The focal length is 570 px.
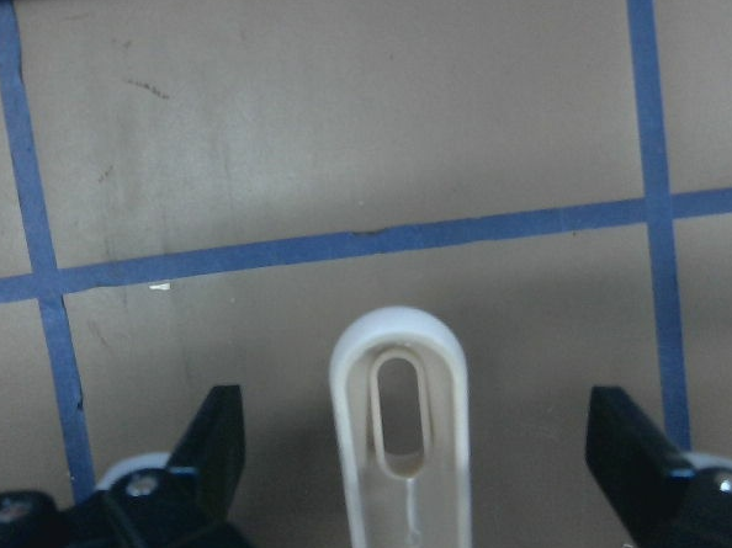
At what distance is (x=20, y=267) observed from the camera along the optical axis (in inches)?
8.97

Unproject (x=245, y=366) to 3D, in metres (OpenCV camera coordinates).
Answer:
(-0.048, 0.037, 0.228)

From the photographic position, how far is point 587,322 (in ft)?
0.728

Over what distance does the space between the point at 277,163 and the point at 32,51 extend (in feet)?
0.353

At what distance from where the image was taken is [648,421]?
0.123m

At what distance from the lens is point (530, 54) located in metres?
0.218

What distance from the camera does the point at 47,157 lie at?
0.226 meters

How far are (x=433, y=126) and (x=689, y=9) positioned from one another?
108 millimetres

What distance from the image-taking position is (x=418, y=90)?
0.722 ft

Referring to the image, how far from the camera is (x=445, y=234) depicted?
0.726 ft

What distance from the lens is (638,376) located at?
0.222 m

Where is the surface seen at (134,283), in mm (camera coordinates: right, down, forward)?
(-92, 4, 227)

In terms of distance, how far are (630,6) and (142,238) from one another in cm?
21.0

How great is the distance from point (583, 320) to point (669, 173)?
66 mm

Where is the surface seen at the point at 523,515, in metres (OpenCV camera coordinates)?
(0.062, 0.095, 0.225)

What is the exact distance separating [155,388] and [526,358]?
5.81 inches

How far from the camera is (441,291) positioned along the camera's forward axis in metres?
0.223

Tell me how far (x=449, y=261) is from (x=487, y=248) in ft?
0.052
